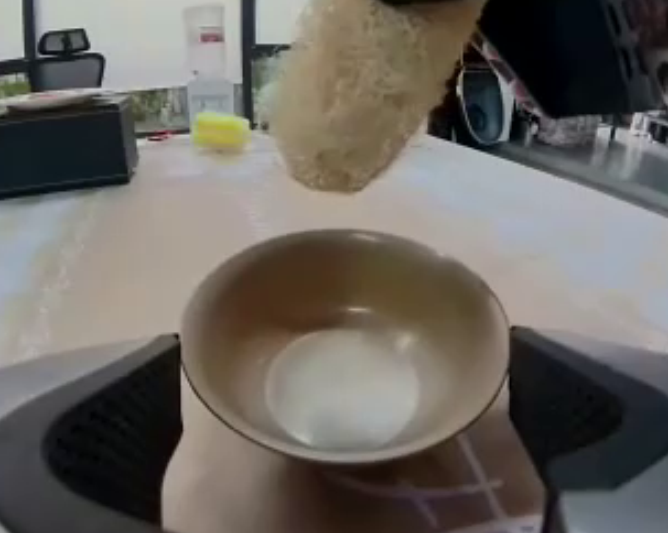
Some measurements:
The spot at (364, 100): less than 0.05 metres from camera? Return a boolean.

false

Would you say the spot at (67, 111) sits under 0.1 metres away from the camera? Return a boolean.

false

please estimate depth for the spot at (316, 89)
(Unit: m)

0.101

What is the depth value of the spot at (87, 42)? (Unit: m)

1.559

